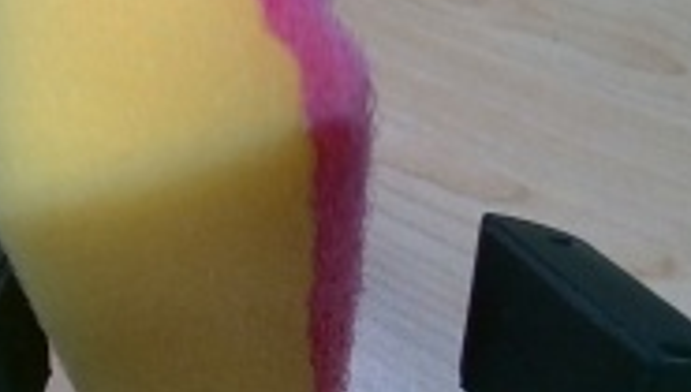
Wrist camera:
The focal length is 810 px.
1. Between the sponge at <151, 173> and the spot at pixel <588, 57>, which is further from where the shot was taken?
The spot at pixel <588, 57>
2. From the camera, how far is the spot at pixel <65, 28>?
Approx. 6.4 cm
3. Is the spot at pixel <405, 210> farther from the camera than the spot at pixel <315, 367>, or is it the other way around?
The spot at pixel <405, 210>
